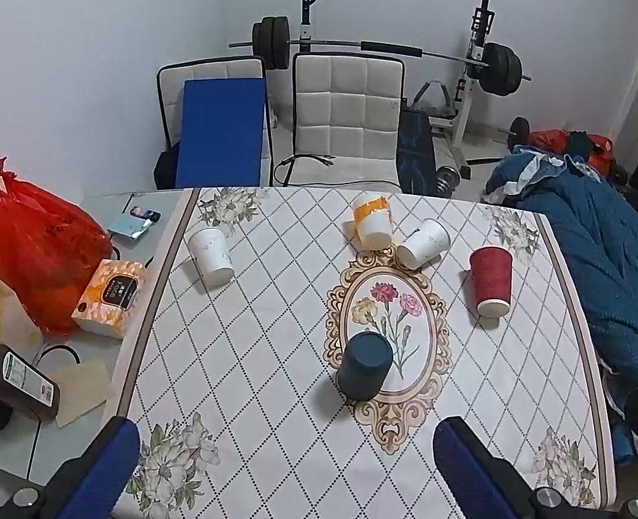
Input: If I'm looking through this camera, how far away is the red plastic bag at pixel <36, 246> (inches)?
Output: 19.8 in
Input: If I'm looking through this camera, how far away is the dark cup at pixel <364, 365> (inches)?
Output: 17.5 in
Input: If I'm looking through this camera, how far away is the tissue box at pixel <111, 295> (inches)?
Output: 22.0 in
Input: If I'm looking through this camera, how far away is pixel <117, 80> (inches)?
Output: 35.7 in
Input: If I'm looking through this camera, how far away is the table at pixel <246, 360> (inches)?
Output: 21.7 in
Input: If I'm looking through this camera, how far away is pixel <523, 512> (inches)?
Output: 2.4 in
